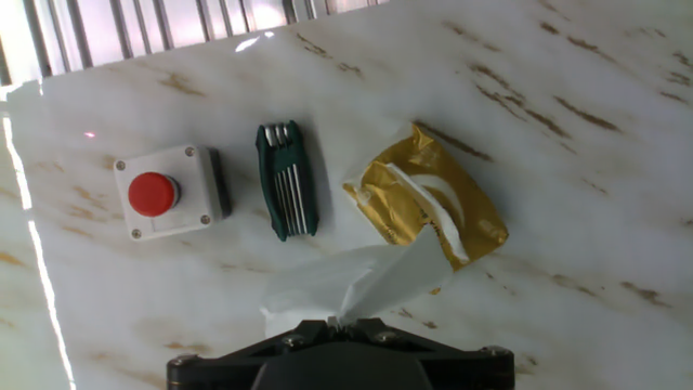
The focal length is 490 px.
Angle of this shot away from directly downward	4 degrees
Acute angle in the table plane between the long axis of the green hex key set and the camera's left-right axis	82 degrees
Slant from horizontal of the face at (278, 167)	8 degrees
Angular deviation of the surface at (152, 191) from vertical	89 degrees
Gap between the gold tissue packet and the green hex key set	2.9 cm
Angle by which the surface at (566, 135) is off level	0 degrees
